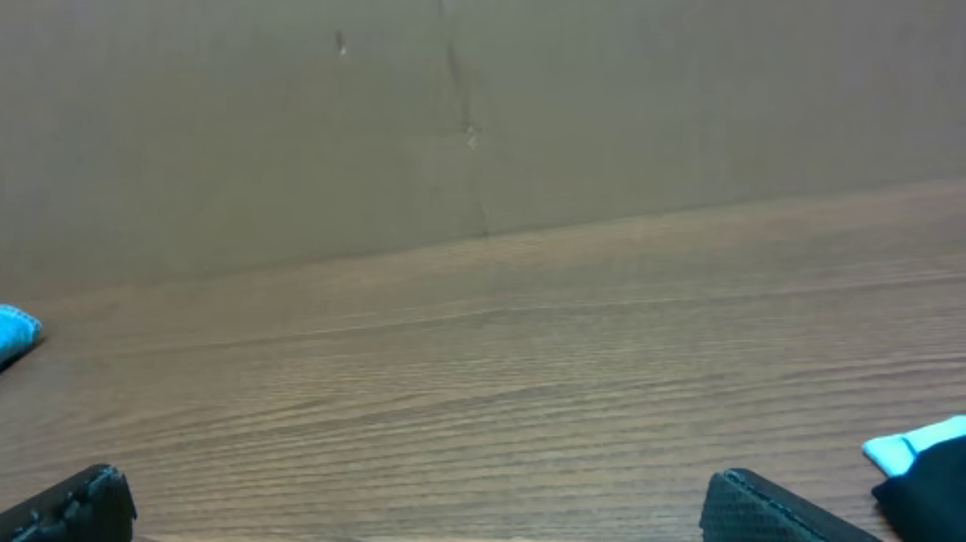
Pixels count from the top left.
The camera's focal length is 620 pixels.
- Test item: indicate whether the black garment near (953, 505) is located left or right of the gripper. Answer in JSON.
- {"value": "right"}
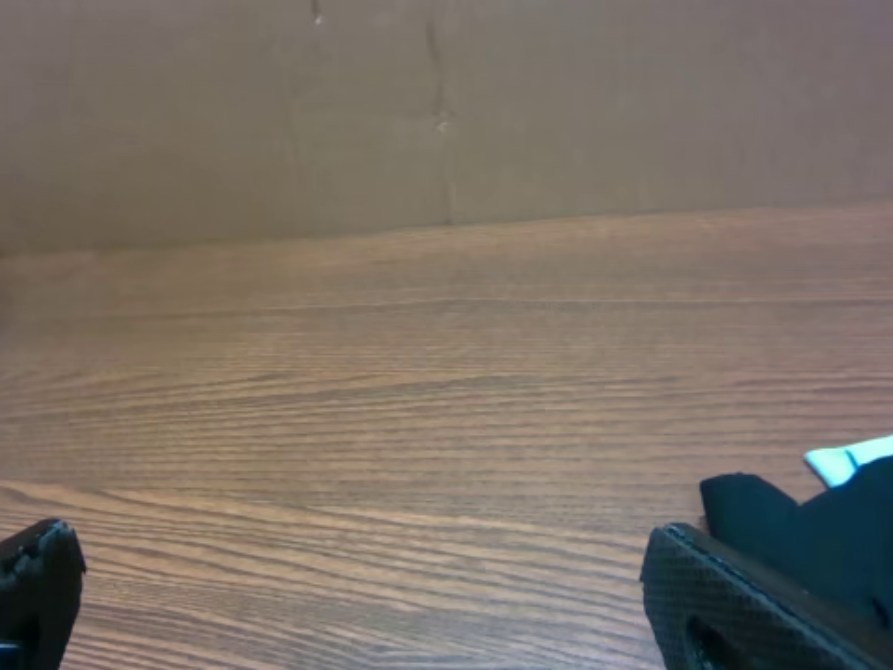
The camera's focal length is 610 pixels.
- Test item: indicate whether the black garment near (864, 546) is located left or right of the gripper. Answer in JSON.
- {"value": "right"}
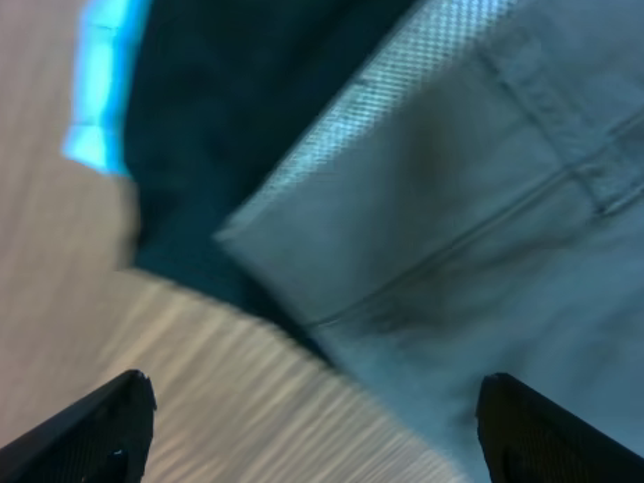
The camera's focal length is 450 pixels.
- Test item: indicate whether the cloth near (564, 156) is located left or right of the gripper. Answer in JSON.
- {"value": "right"}
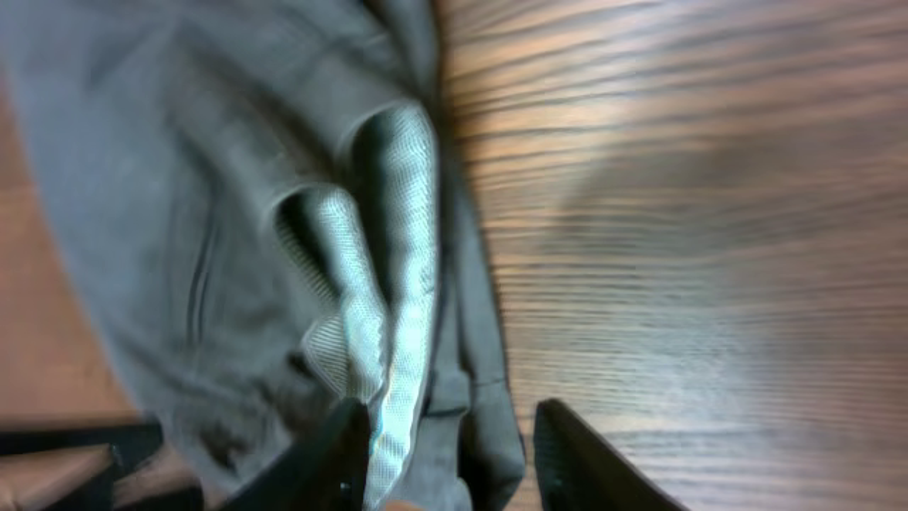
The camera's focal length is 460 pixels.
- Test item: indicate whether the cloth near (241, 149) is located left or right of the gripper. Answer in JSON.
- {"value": "left"}
